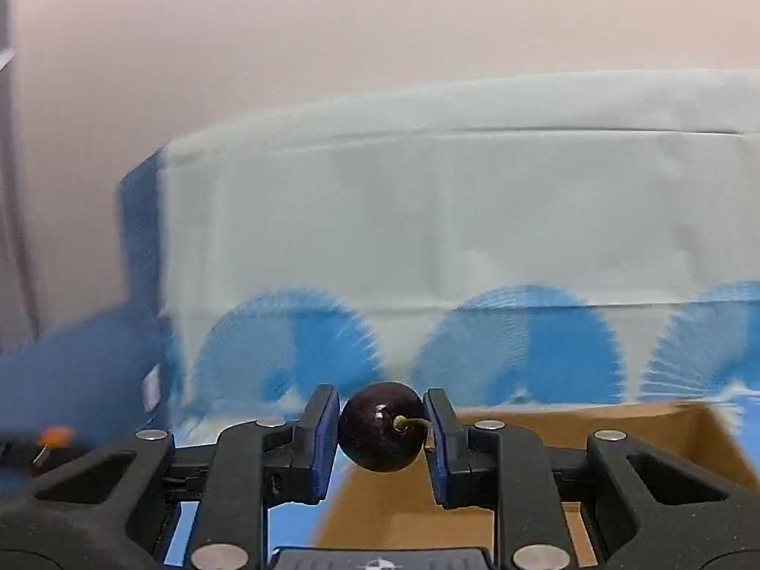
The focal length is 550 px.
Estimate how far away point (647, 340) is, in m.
0.64
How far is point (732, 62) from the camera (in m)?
0.71
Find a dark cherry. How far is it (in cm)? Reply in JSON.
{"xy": [380, 426], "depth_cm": 12.3}
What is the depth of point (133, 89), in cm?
91.0
